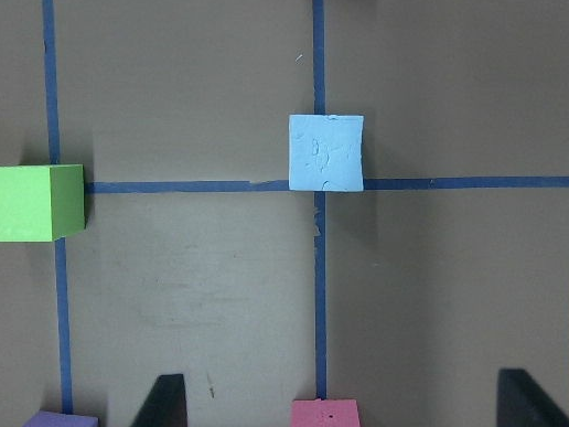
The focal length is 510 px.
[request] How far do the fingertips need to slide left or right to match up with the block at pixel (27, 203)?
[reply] 23.1 centimeters to the left.
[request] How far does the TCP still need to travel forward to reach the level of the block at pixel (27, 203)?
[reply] 25.1 centimeters.
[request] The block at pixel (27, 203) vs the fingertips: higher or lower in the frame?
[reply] Higher.
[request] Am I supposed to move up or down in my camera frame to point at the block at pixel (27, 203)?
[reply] Up.
